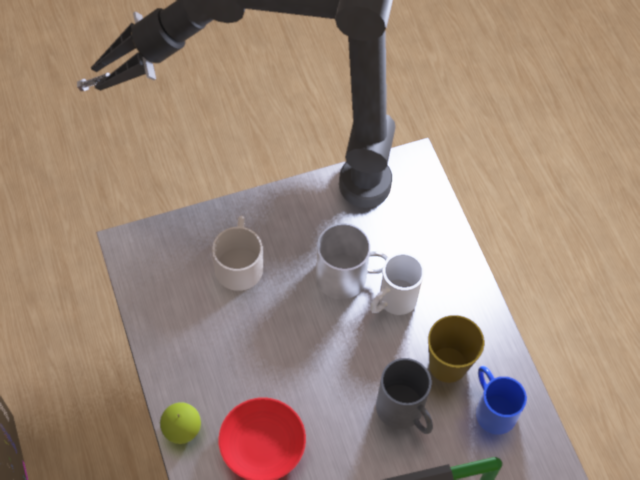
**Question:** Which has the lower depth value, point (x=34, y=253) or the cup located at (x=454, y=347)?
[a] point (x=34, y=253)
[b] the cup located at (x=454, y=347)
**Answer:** b

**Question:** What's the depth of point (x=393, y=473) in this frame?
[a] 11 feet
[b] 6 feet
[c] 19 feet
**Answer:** b

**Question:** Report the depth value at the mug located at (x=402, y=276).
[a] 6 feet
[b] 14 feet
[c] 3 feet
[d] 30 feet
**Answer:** a

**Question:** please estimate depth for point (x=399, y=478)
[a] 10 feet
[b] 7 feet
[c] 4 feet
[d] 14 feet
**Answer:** c

